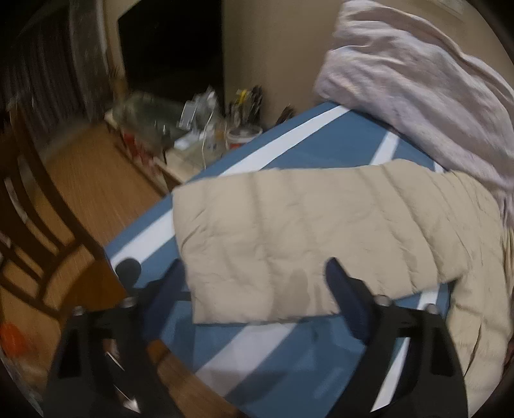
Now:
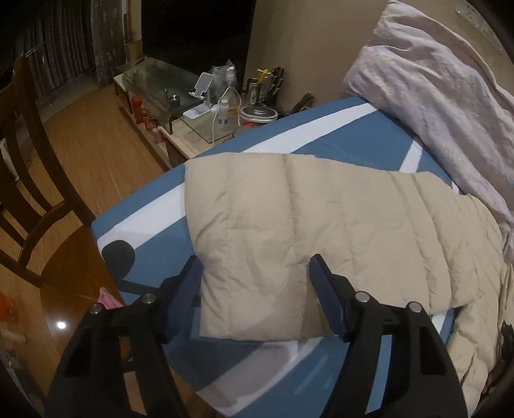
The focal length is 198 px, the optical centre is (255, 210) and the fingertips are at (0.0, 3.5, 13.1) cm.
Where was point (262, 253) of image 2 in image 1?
[234, 252]
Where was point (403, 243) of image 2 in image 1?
[372, 229]
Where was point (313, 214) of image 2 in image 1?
[276, 217]
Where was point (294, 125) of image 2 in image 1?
[264, 144]
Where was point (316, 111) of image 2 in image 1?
[286, 125]
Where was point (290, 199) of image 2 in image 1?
[256, 207]
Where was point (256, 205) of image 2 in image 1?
[227, 216]
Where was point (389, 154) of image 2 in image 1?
[360, 150]
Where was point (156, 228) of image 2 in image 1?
[155, 245]
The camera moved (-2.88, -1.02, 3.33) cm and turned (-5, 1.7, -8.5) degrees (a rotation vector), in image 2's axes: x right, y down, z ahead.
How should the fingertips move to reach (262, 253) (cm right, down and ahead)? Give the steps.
In image 1: (234, 252)
Lens distortion: small
With the camera's turn undone = (234, 252) rotated by (5, -1.7, 8.5) degrees = (224, 230)
Parallax in x = 224 - 262 = -38 px
Pixels from centre = 224 - 255 = -31 px
Depth = (focal length * move right - pixels from centre * move ahead) / parallax = (198 * (-2.88) - (-31) * 3.33) / (-38) = (-570.24 - (-103.23)) / (-38) = -467.01 / (-38) = 12.3 cm
Right of the camera = (x - centre x) * depth / focal length = (262 - 255) * 12.3 / 198 = 0.4 cm
Down from the camera = (y - centre y) * depth / focal length = (253 - 210) * 12.3 / 198 = 2.7 cm
Offset = (right, down, depth) - fingertips = (0.4, 2.7, 12.3) - (0.0, 3.5, 13.1) = (0.4, -0.8, -0.8) cm
Would the fingertips close on that exact spot? yes
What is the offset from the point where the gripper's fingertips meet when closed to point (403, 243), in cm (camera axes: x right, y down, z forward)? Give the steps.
In image 1: (372, 229)
Lens distortion: too large to triangulate
Estimated depth ≈ 14.7 cm
Right of the camera ≈ 13.8 cm
Down from the camera ≈ 3.1 cm
Offset = (right, down, depth) - fingertips = (13.8, 3.1, 14.7) - (0.0, 3.5, 13.1) = (13.8, -0.4, 1.6) cm
Would the fingertips close on that exact spot? no
